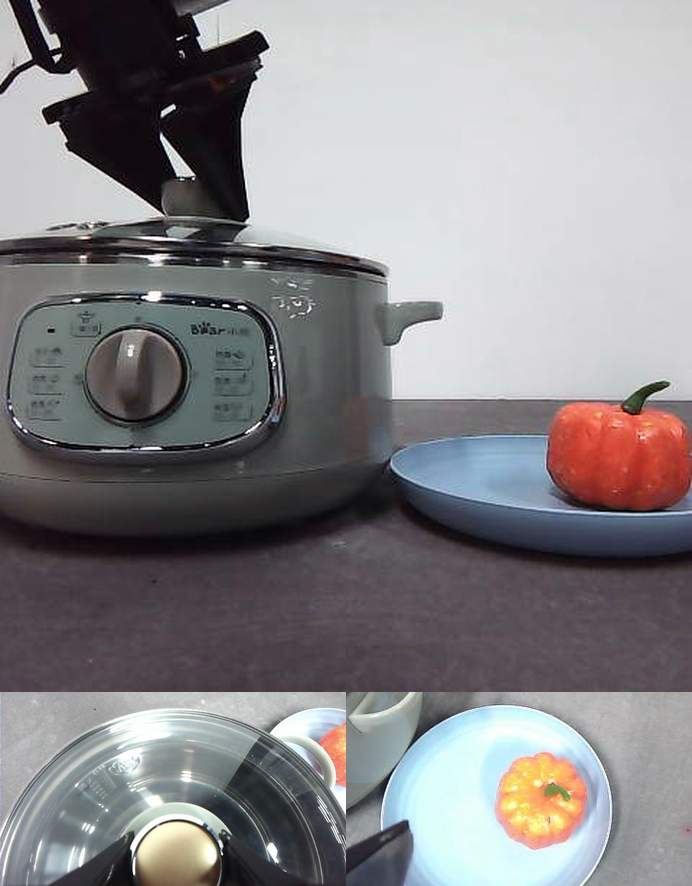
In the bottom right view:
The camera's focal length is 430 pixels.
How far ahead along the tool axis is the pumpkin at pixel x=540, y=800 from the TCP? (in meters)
0.194
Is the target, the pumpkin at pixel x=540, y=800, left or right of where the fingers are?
left
